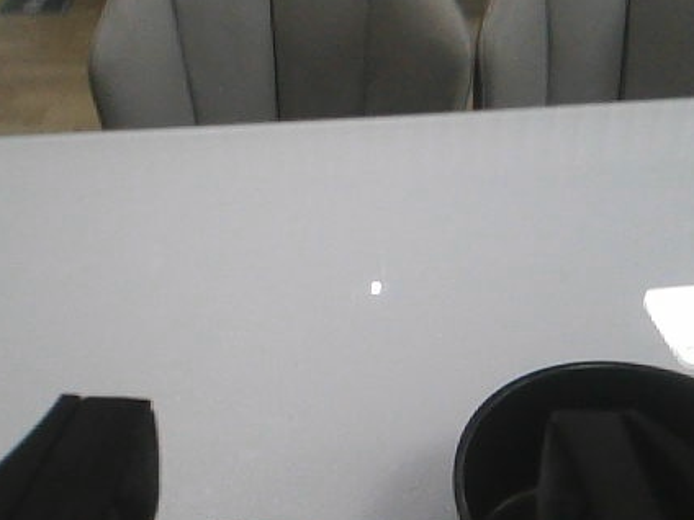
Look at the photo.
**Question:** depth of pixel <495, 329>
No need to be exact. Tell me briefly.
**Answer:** Maybe 581 millimetres.

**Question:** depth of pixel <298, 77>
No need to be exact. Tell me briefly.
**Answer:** Maybe 1125 millimetres.

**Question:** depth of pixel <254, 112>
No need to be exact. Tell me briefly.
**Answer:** Maybe 1132 millimetres.

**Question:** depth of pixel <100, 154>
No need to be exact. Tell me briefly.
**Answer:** Maybe 800 millimetres.

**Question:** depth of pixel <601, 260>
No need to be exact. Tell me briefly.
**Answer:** Maybe 651 millimetres.

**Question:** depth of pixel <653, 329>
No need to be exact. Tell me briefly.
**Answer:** Maybe 580 millimetres.

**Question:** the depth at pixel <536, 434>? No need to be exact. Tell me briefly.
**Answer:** The depth is 433 millimetres.

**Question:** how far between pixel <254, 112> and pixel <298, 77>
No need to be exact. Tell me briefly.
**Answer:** Best guess: 78 millimetres.

